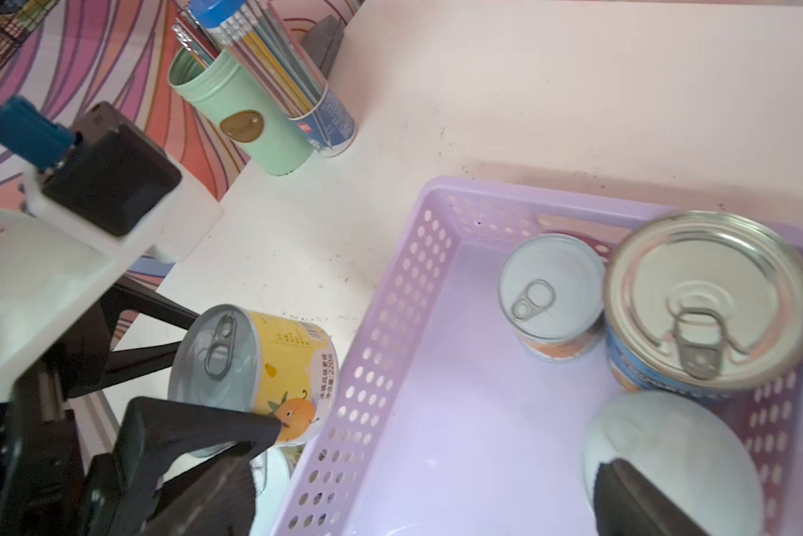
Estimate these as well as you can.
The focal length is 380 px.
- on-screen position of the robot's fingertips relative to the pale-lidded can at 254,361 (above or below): below
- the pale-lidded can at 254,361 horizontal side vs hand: left
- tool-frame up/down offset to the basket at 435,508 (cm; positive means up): -20
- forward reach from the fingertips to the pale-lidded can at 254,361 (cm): 10
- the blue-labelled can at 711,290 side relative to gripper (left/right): right
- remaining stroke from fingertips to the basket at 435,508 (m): 0.12
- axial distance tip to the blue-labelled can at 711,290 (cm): 10
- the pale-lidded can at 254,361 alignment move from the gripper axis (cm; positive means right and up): -10, -5
